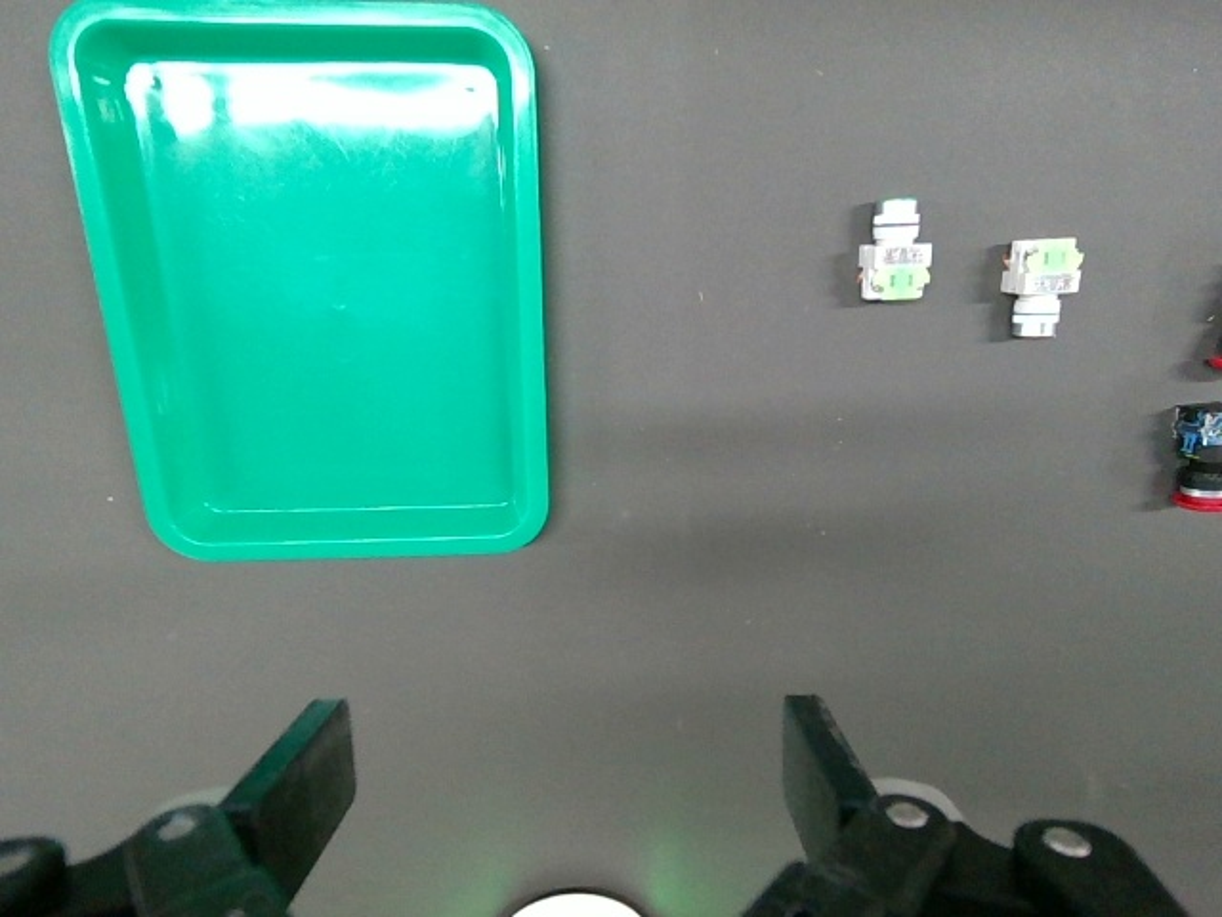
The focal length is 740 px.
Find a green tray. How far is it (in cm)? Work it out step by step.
Pixel: (308, 287)
Edges: (97, 283), (543, 269)
Span in the image = √((543 − 97)² + (283 − 269)²) = 446 px
Physical span ≈ 26.7 cm
Distance from the camera = focal length × physical span ÷ span in the image = 740 × 26.7 ÷ 446 = 44.3 cm
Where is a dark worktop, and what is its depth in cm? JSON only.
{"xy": [726, 554], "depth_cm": 54.9}
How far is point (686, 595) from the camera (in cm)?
55.7
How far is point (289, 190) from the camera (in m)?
0.455
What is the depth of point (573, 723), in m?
0.586
